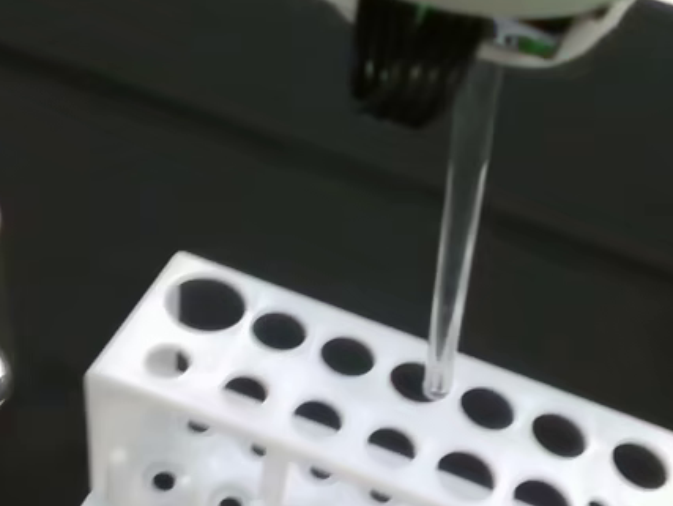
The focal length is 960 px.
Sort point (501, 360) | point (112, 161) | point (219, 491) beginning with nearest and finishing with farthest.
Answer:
point (219, 491) → point (501, 360) → point (112, 161)

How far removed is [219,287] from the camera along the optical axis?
0.422m

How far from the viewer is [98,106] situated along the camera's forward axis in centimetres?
59.0

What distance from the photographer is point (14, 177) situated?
538mm

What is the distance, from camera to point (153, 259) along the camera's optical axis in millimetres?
511

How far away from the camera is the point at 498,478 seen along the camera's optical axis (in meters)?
0.339

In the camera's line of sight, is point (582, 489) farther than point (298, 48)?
No

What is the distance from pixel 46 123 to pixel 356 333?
0.283 meters

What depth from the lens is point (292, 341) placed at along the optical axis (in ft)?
1.301

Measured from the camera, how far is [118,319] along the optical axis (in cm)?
47.9

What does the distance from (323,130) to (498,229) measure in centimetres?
12.9

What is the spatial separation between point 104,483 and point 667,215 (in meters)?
0.388

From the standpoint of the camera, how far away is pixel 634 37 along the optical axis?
0.755m

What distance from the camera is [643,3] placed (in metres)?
0.794

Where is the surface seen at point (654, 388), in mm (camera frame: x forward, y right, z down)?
(498, 167, 72)

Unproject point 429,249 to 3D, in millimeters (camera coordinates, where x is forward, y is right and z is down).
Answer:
(547, 53, -2)

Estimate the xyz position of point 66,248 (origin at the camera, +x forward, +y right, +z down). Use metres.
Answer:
(0.508, -0.138, -0.002)

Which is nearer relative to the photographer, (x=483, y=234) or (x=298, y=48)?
(x=483, y=234)

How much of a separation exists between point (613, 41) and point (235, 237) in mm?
379

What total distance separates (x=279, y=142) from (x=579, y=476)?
315 millimetres

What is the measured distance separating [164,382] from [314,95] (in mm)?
325

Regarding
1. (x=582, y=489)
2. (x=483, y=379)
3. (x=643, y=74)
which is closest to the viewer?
(x=582, y=489)

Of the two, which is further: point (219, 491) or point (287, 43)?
point (287, 43)
